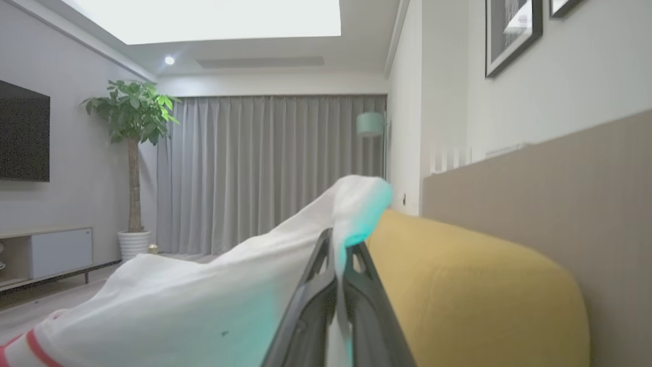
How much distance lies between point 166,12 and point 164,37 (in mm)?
435

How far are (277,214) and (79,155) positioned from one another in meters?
2.12

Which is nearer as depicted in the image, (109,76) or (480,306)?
(480,306)

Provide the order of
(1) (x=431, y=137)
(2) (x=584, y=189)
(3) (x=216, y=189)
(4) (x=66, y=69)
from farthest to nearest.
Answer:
(3) (x=216, y=189) > (4) (x=66, y=69) > (1) (x=431, y=137) > (2) (x=584, y=189)

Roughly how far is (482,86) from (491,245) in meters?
1.38

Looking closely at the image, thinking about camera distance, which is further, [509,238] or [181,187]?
[181,187]

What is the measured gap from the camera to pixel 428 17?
189.1 centimetres

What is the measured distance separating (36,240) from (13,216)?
0.42m

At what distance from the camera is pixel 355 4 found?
2.68m

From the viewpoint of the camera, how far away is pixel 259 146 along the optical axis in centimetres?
402.7

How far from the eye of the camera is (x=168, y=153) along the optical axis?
162.82 inches

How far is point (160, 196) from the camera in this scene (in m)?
4.10

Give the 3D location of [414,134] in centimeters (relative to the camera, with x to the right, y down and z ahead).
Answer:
(60.4, -33.6, 204.1)

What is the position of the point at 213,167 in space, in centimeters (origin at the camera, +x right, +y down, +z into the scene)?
(-151.5, -20.6, 406.4)

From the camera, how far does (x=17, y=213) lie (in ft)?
7.58

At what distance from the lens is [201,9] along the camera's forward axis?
9.434 ft

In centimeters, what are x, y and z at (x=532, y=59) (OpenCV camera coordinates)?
(80.5, -48.3, 114.7)

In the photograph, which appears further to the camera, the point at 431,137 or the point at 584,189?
the point at 431,137

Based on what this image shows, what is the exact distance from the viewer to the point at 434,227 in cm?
82.2

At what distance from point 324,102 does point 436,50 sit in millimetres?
2260

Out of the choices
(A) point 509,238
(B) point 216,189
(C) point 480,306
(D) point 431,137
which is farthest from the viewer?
(B) point 216,189

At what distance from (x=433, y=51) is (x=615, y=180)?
1.66 m

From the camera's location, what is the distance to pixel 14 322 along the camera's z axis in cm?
166.1
